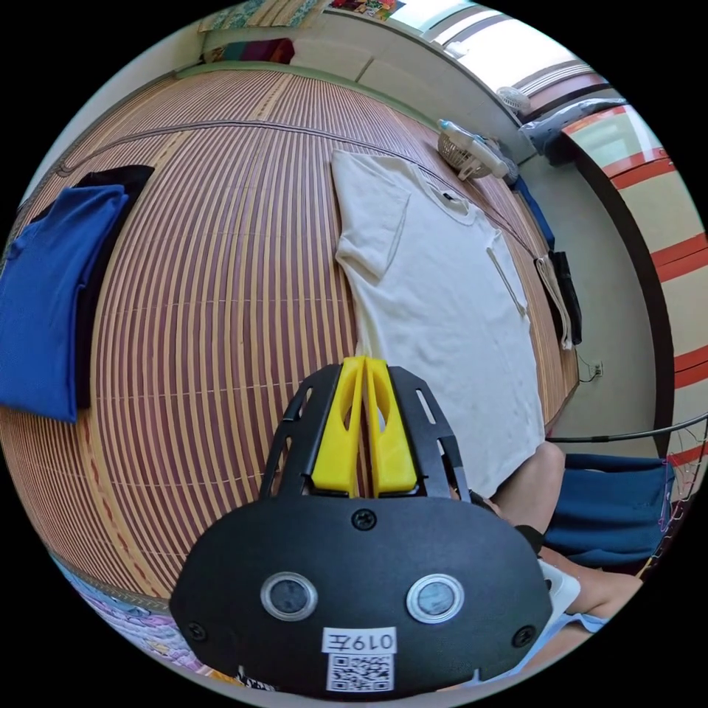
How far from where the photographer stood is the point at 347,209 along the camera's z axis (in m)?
0.27

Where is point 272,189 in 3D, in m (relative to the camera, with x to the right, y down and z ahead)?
(-0.133, -0.266, 0.244)

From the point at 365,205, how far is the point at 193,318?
1.006 feet

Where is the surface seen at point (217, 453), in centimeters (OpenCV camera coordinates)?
(-14.6, 9.6, 17.5)

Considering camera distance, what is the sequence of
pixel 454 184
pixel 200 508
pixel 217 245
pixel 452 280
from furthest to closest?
pixel 454 184 > pixel 452 280 > pixel 217 245 > pixel 200 508

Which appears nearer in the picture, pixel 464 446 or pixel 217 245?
pixel 217 245

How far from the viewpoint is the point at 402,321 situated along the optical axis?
29.1 cm

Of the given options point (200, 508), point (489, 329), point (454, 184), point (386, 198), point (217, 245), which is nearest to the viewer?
point (200, 508)

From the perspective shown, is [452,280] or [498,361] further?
[498,361]

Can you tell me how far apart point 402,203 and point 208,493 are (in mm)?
541

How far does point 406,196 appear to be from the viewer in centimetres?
34.4

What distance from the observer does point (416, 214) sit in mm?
357

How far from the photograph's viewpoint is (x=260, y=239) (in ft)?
0.75

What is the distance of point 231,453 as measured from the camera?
18.2 centimetres

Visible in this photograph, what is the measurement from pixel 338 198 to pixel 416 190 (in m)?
0.23

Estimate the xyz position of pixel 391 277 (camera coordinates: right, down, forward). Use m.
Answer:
(0.049, -0.123, 0.292)

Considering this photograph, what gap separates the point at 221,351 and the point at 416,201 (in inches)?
18.36

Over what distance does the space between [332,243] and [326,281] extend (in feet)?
0.23

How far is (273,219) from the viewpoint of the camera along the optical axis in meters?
0.24

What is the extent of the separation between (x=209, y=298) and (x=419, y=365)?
0.945 ft

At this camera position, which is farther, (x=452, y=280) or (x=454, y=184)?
(x=454, y=184)

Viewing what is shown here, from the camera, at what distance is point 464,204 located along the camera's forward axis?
1.566ft

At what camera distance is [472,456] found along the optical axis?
1.185 feet
